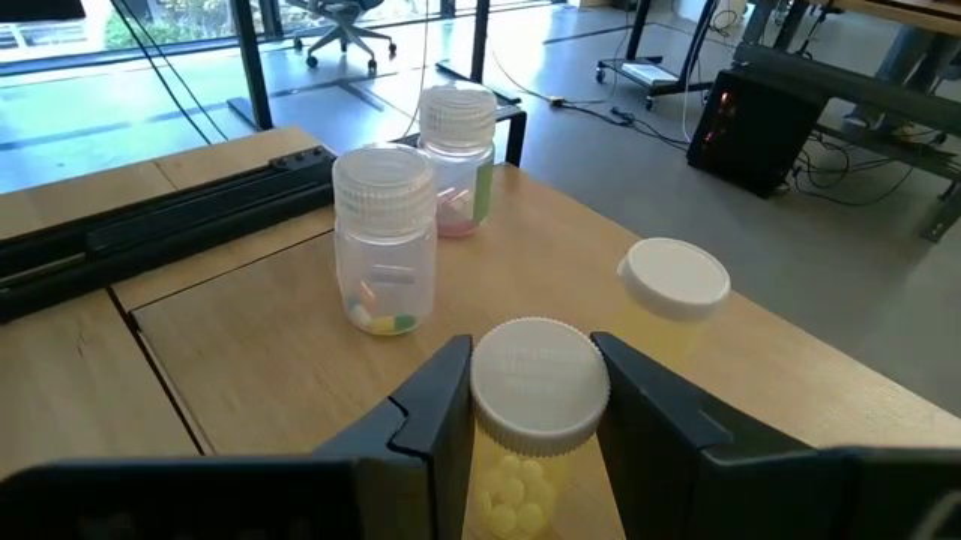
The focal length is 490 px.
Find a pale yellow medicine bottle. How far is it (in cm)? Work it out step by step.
Position in the image: (538, 383)
Endpoints: (478, 429), (595, 429)
Apparent size = 595 - 478 = 117 px
True size ≈ 2.0 cm
Distance from the camera = focal length × true size / apparent size = 490 × 2.0 / 117 = 8.4 cm
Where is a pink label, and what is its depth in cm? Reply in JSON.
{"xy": [457, 224], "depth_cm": 21.8}
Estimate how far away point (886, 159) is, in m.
2.88
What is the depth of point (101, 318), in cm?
34.8
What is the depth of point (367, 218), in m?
0.15
